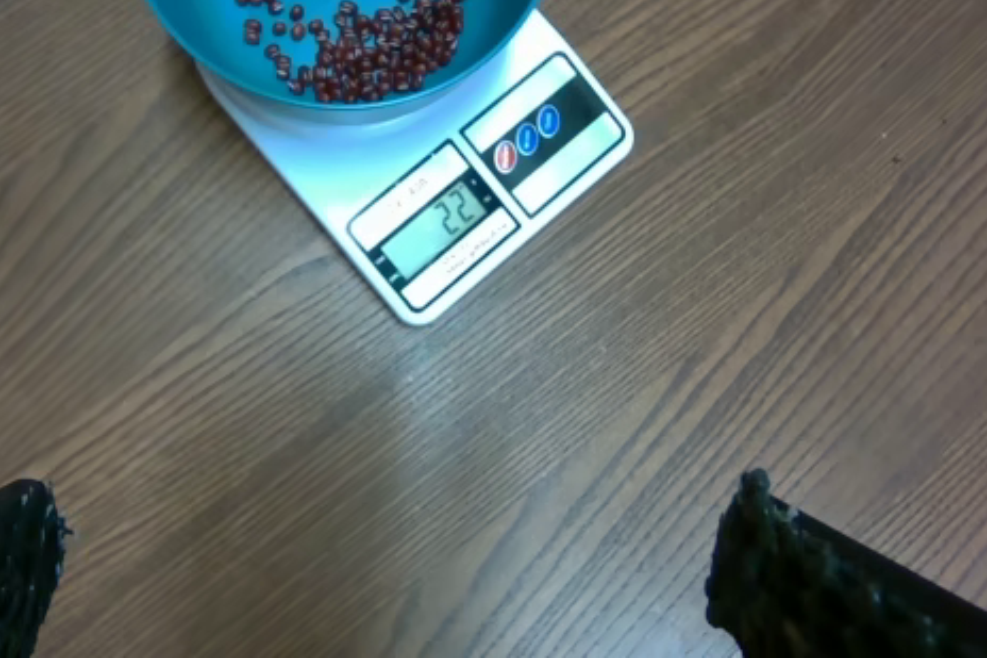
<question>Please estimate the fingertips' distance from the white scale at 435,179.</question>
<answer>25.4 centimetres</answer>
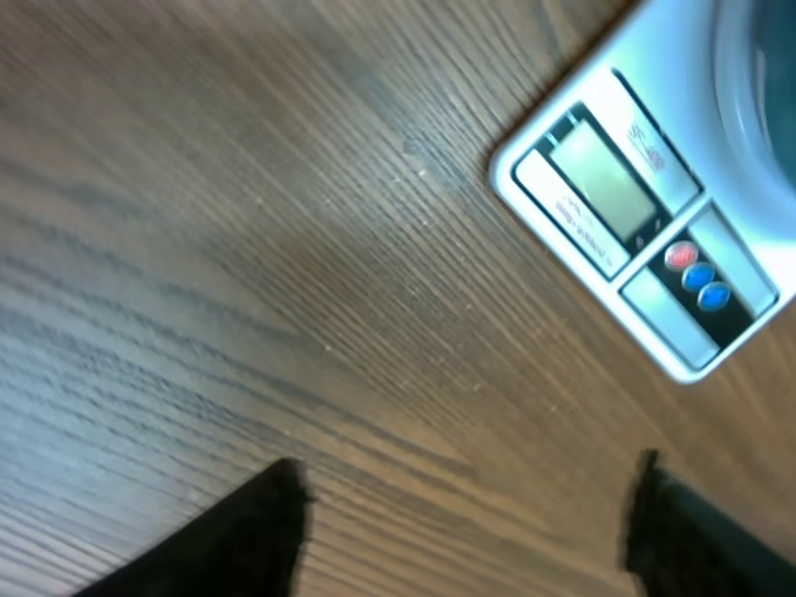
<question>Please estimate the fingertips' distance from the display at 582,156.</question>
<answer>15.1 centimetres</answer>
